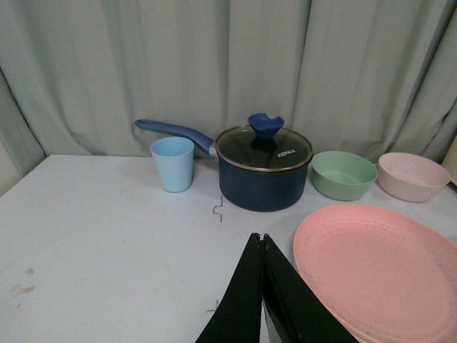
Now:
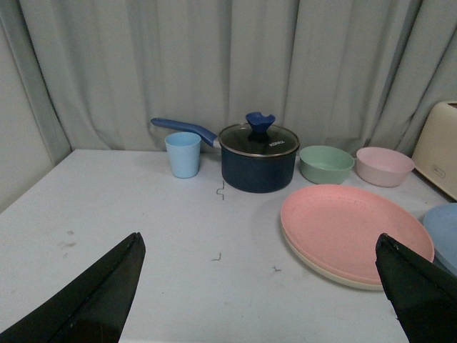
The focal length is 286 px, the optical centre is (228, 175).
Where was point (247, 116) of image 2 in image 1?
[250, 118]
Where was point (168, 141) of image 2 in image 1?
[154, 149]
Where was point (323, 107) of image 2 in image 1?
[341, 106]
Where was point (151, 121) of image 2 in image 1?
[136, 124]
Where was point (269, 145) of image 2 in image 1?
[277, 155]
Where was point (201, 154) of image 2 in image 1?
[195, 161]
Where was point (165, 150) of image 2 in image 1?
[152, 158]
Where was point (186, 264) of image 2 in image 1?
[173, 319]
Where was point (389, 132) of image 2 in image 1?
[417, 135]
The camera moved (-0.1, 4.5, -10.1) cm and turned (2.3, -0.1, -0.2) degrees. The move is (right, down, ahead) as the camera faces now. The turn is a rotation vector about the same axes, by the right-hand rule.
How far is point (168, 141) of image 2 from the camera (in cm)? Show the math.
Same point in image 1: (154, 149)
Lens distortion: small
Corrected for the turn = (154, 149) rotated by (-2.3, 0.1, 0.2) degrees = (155, 160)
Disparity in y = 160 - 141 = 19 px
Pixels from centre = 160 - 175 = -15 px
Depth = (focal length × move down - pixels from centre × move ahead) / disparity = (286 × 4.5 - (-15) × (-10.1)) / 19 = (1287 - 151.5) / 19 = 1135.5 / 19 = 59.8 cm
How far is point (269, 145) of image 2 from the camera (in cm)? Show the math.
Same point in image 1: (277, 155)
Lens distortion: small
Corrected for the turn = (277, 155) rotated by (-2.3, 0.1, 0.2) degrees = (277, 167)
Disparity in y = 167 - 145 = 22 px
Pixels from centre = 167 - 175 = -8 px
Depth = (focal length × move down - pixels from centre × move ahead) / disparity = (286 × 4.5 - (-8) × (-10.1)) / 22 = (1287 - 80.8) / 22 = 1206.2 / 22 = 54.8 cm
